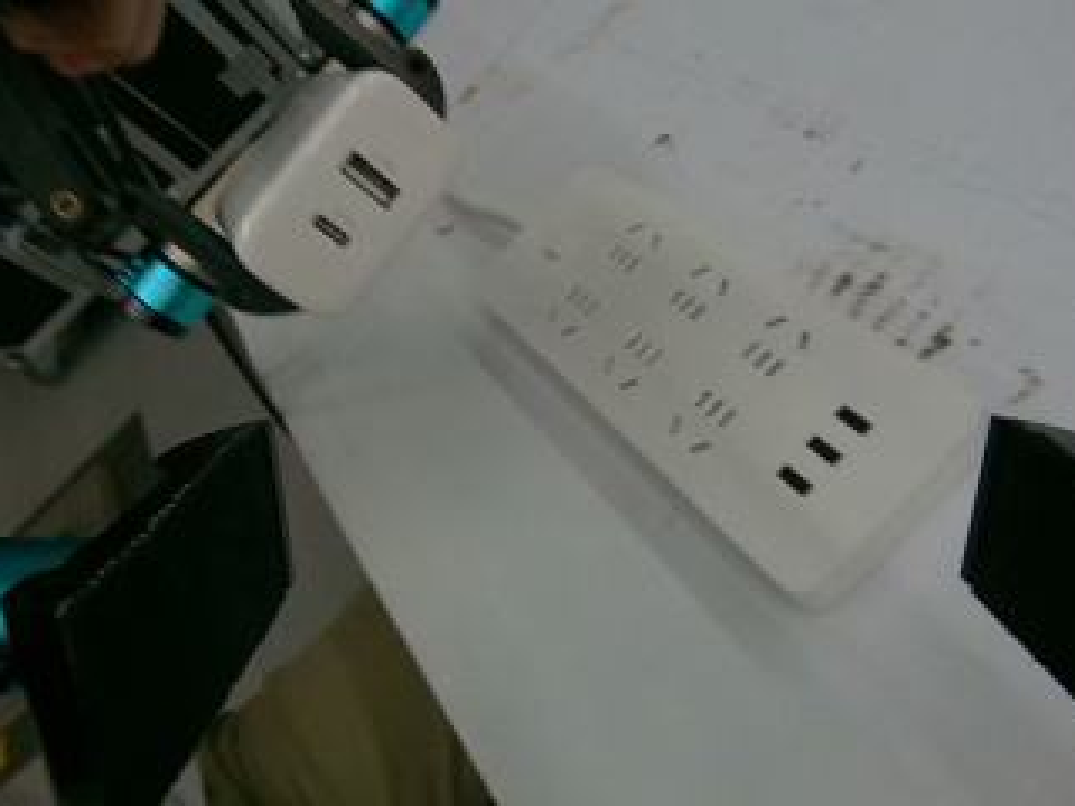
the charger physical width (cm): 5
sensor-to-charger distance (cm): 14
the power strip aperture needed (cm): 9
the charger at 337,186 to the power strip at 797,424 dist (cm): 18
